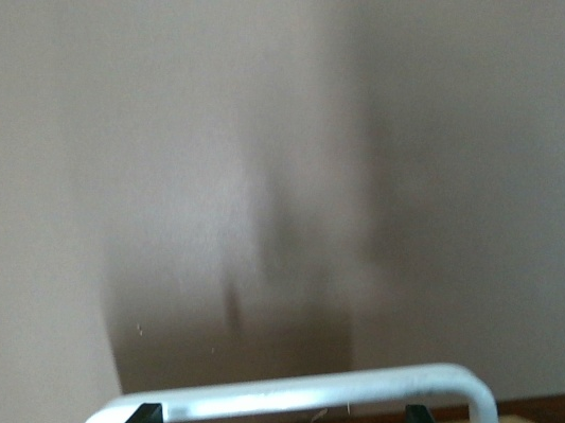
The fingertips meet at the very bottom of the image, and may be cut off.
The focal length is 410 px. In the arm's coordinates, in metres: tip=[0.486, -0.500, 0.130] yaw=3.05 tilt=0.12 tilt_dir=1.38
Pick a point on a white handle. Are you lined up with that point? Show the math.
White handle: at (318, 394)
Spot straight below the gripper: (285, 406)
Error right in the picture ≈ 0.014 m
Error up in the picture ≈ 0.004 m
Picture right, in the arm's axes = (cos(yaw), sin(yaw)) = (cos(3.05), sin(3.05)) = (-0.996, 0.091)
Picture up, in the arm's axes = (-sin(yaw), cos(yaw)) = (-0.091, -0.996)
Move = error right × picture right + error up × picture up = 0.014 × (-0.996, 0.091) + 0.004 × (-0.091, -0.996) = (-0.014, -0.003) m
New position = tip + move = (0.486, -0.500) + (-0.014, -0.003) = (0.472, -0.503) m
Distance to move = √((-0.014)² + (-0.003)²) = 0.014 m
Lined up (within 0.02 m)? 0.014 < 0.02, so yes
